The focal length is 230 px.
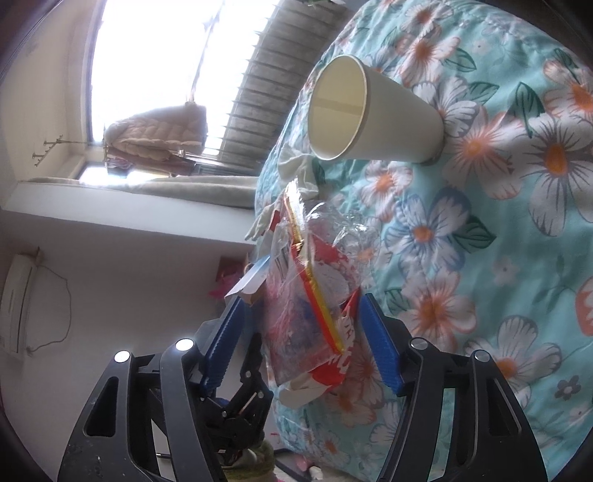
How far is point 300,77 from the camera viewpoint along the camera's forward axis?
172.1 centimetres

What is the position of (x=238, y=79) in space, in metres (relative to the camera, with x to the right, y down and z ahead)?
(-0.590, -1.502, 1.633)

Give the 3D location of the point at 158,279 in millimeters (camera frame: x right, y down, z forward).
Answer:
(-958, 242, 1279)

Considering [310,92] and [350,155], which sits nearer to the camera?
[350,155]

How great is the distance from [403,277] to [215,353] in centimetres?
12.5

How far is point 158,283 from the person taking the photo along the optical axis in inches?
51.28

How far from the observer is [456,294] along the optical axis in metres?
0.104

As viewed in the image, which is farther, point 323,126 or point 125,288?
point 125,288

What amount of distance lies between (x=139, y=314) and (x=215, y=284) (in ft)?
2.086

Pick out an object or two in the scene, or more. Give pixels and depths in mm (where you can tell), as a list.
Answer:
- bag (315, 297)
- cup (371, 115): 95 mm

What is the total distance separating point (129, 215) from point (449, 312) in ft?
4.682

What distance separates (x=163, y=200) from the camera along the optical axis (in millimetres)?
1204

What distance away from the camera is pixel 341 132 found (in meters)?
0.150

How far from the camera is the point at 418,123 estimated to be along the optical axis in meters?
0.112

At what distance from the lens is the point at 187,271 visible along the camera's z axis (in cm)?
132.8

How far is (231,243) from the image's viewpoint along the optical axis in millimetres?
1281

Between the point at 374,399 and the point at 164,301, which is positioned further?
the point at 164,301

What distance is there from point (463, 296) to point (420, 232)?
5.2 cm
